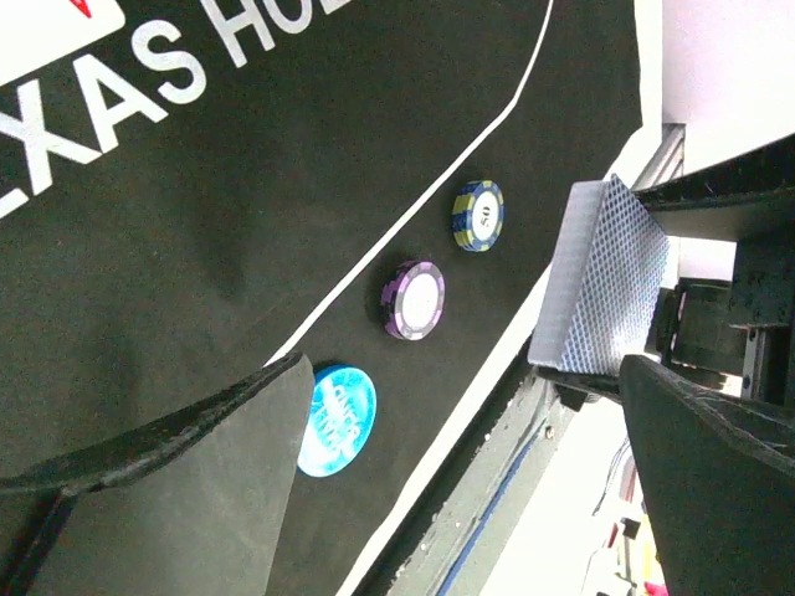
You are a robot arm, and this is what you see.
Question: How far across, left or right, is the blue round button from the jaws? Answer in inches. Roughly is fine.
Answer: 2 left

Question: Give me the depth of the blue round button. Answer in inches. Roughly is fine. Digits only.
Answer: 9

